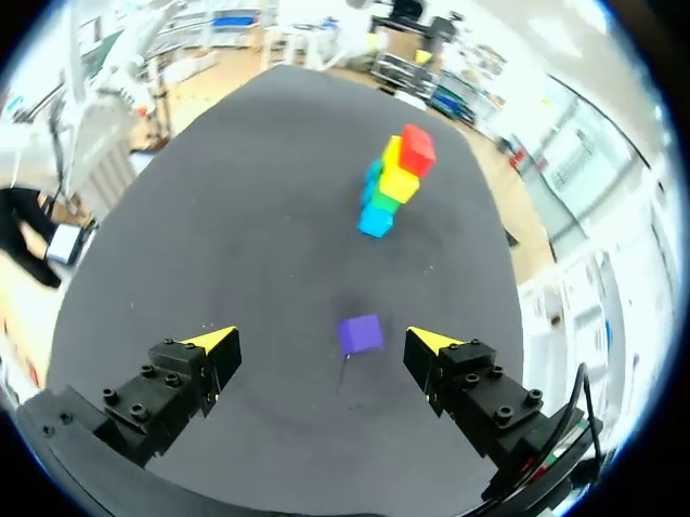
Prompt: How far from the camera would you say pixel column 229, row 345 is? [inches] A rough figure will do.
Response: Approximately 3 in.

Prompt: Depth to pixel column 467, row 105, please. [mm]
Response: Maybe 2999 mm.

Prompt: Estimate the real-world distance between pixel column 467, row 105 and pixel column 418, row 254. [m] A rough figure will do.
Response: The distance is about 4.40 m.

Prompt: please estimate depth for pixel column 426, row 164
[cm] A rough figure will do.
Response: It's about 21 cm away.

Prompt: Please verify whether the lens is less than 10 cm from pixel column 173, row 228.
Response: no

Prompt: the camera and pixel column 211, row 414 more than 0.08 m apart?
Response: yes

